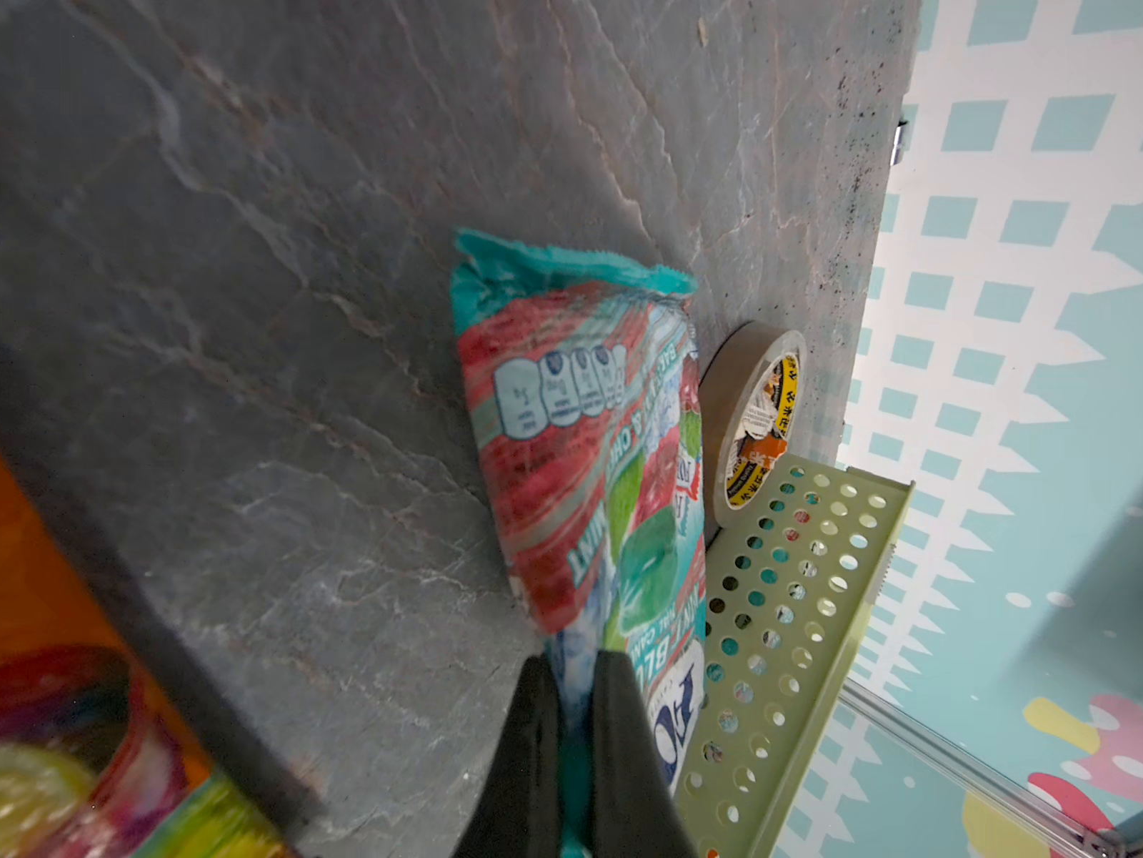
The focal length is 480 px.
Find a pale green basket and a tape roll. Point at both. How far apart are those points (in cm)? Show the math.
Pale green basket: pixel (793, 591), depth ≈ 26.2 cm
Tape roll: pixel (745, 365), depth ≈ 21.9 cm
Difference in the image plane ≈ 11.9 cm
Depth difference = 26.2 - 21.9 = 4.3 cm
Distance = √(difference in the image plane² + depth difference²) = √(11.9² + 4.3²) = 12.7 cm
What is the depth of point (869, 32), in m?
0.244
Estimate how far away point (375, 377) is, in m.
0.105
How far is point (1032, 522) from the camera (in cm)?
47.1
